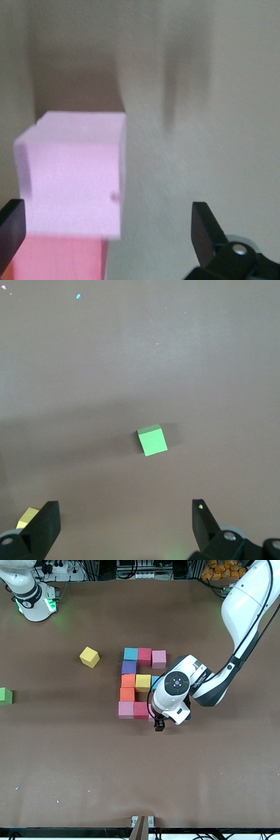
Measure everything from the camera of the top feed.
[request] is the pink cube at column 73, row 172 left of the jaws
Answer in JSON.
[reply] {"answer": true}
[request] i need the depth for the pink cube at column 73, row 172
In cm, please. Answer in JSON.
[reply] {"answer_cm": 15.4}
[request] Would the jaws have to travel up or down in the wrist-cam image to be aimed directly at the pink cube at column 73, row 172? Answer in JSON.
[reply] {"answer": "up"}
